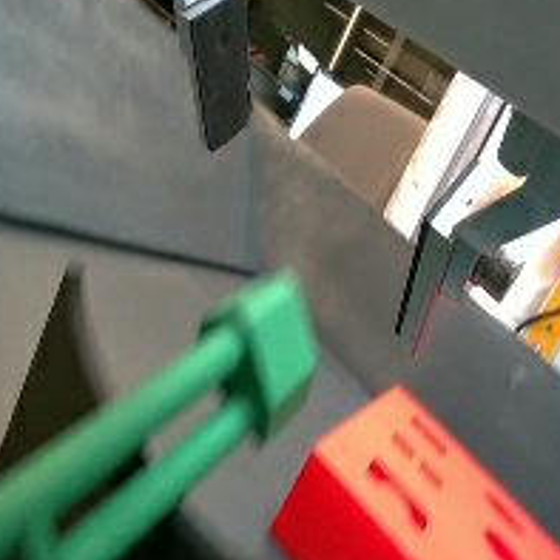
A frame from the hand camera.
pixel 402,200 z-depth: 606 mm.
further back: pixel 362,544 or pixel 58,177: Pixel 58,177.
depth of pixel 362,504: 231 mm.
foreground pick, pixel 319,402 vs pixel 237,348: Pixel 237,348.
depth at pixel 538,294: 559 mm.
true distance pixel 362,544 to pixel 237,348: 134 mm.
